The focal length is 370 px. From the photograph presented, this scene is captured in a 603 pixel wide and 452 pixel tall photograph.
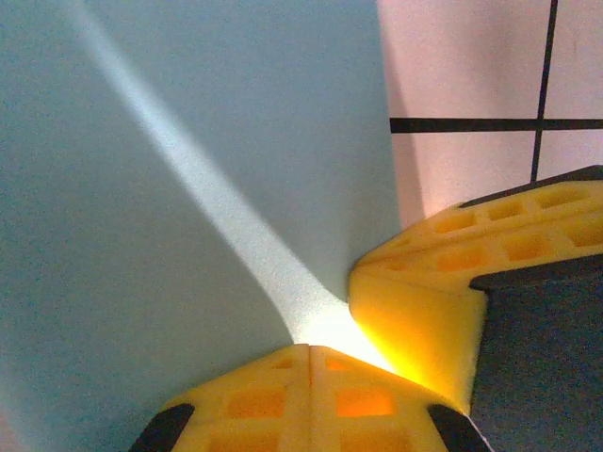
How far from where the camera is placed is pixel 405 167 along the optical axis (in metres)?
0.102

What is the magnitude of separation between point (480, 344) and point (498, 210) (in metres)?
0.042

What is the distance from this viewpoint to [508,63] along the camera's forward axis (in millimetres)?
115

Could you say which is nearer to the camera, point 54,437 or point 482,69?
point 54,437

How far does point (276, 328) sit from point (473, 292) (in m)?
0.046

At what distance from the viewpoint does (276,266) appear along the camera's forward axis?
0.290ft

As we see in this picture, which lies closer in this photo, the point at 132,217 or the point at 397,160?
the point at 132,217

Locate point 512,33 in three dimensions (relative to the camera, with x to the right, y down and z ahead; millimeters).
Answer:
(65, -60, 113)

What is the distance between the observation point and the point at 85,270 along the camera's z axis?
0.069 metres

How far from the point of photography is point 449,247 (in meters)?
0.088

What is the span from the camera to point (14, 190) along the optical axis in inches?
2.42

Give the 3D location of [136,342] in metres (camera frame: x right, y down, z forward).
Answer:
(-0.034, 0.023, 0.076)

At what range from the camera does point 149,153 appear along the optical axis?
70 millimetres

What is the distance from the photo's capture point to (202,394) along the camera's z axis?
0.222 ft

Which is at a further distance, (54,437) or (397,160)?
(397,160)

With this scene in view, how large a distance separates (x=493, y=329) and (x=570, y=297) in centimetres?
1.4

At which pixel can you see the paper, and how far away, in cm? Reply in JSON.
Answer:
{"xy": [188, 187], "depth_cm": 7.5}
